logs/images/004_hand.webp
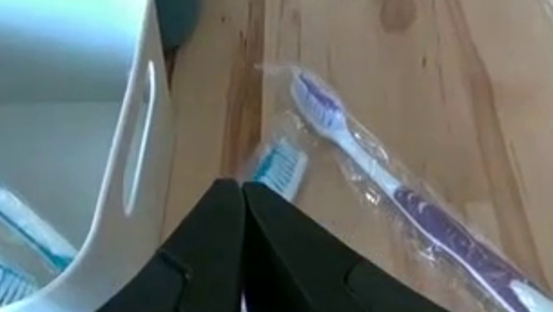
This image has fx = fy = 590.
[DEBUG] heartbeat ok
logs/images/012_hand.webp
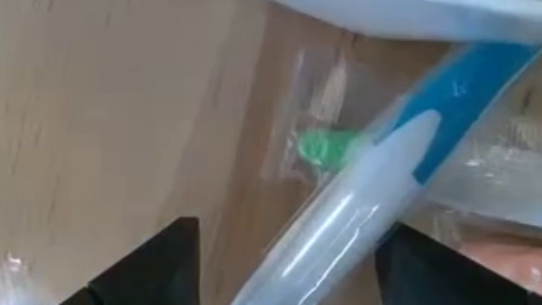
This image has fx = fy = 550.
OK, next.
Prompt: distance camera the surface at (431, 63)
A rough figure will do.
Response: around 11 centimetres

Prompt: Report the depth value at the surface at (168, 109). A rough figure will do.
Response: around 11 centimetres

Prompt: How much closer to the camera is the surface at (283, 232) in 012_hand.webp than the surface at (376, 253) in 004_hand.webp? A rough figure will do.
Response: 11 centimetres

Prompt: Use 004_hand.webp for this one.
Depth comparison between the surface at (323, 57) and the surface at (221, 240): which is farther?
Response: the surface at (323, 57)

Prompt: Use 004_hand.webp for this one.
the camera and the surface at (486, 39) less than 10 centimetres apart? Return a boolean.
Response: false

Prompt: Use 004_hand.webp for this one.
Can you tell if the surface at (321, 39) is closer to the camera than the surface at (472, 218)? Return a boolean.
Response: false

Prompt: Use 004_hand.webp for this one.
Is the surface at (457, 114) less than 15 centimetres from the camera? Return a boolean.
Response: false

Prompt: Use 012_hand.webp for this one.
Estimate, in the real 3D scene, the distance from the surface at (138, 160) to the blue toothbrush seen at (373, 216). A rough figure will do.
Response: around 5 centimetres

